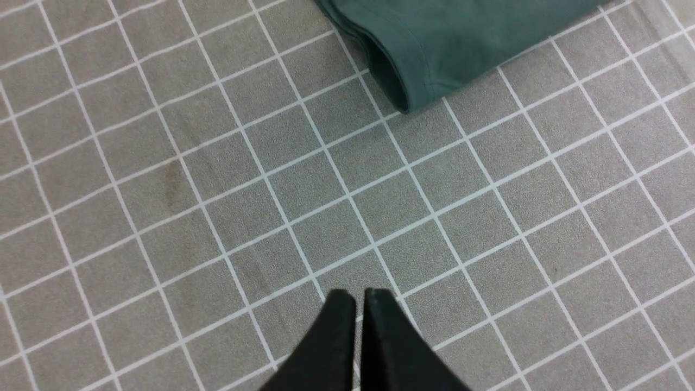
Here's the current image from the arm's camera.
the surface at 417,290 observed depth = 34 cm.
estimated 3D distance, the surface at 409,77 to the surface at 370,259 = 13 cm.
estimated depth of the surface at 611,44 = 38 cm.
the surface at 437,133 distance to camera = 36 cm.
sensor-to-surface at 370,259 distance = 34 cm.
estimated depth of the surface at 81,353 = 33 cm.
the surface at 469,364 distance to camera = 33 cm.
